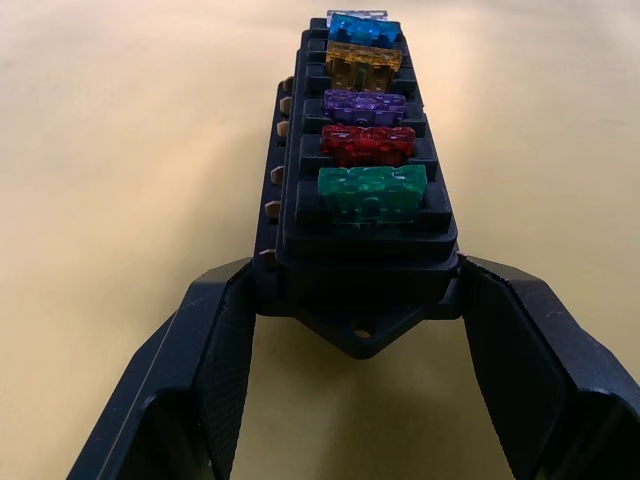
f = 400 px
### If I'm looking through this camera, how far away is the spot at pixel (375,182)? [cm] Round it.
8

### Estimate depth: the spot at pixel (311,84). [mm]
117

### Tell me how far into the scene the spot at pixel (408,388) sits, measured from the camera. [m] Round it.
0.10

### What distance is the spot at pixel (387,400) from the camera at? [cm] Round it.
9

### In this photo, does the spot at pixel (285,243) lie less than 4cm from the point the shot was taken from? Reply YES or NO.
NO.

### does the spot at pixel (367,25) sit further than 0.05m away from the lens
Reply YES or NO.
YES.

